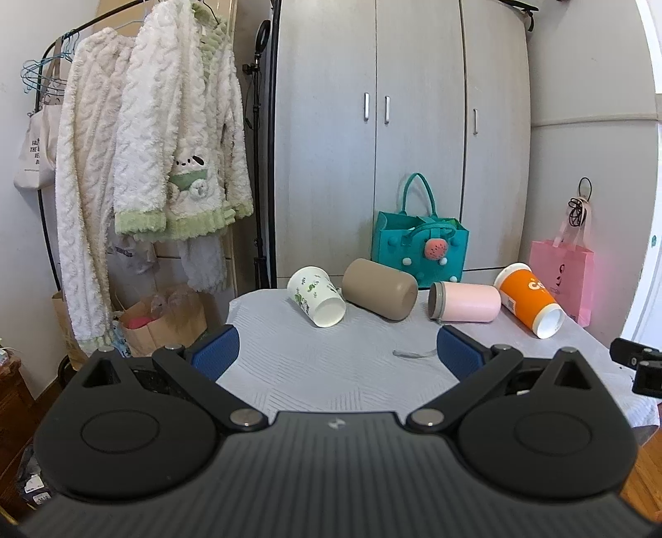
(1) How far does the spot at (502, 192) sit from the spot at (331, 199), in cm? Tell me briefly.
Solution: The spot at (331, 199) and the spot at (502, 192) are 70 cm apart.
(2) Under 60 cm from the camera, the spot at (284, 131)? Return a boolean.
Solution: False
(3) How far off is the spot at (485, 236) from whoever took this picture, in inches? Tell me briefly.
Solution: The camera is separated from the spot at (485, 236) by 46 in.
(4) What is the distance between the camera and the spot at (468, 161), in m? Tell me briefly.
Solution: Measured from the camera, the spot at (468, 161) is 1.05 m away.
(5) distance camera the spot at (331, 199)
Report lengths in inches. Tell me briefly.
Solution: In camera coordinates, the spot at (331, 199) has a depth of 41 in.
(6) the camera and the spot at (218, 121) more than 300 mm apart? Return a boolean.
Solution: True
